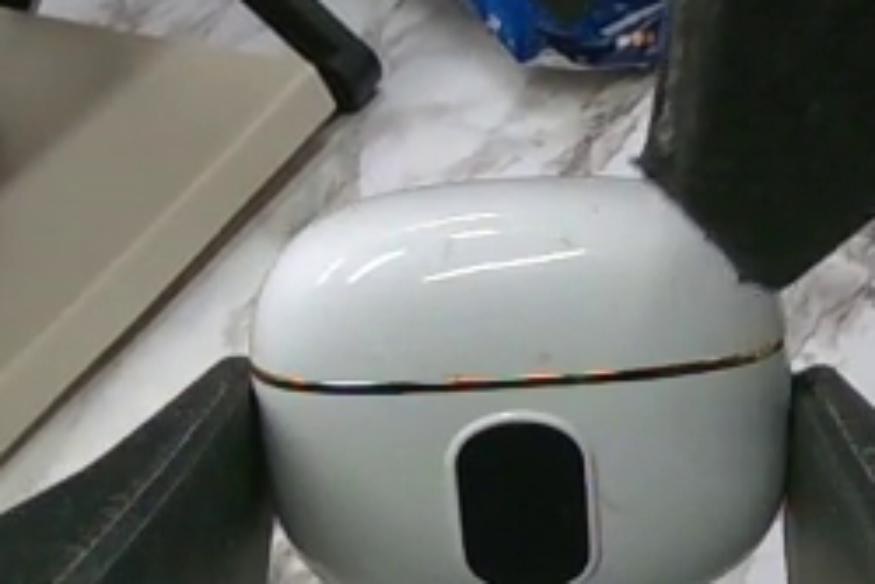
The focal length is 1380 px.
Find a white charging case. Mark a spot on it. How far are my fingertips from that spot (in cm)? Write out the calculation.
Where the fingertips would meet: pixel (535, 403), depth ≈ 14.9 cm
White charging case: pixel (523, 442), depth ≈ 12.9 cm
Forward = object depth − fingertip depth = 12.9 − 14.9 = -2.0 cm
Right of the fingertips ≈ 0.0 cm
Down from the fingertips ≈ 0.1 cm
Total distance = √(forward² + right² + down²) = √((-2.0)² + 0.0² + 0.1²) = 2.0 cm
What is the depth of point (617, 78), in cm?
56.6
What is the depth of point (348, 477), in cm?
13.0
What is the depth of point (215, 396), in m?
0.134
